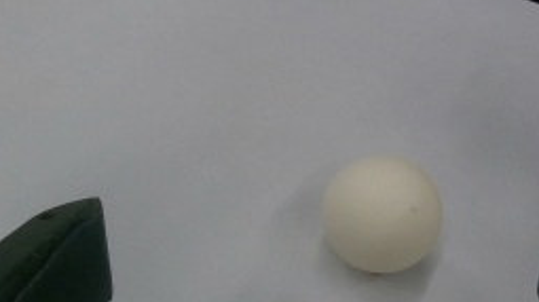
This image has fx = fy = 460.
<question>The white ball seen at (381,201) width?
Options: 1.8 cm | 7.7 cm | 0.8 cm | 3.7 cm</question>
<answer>3.7 cm</answer>
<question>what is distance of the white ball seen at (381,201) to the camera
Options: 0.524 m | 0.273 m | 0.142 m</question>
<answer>0.142 m</answer>
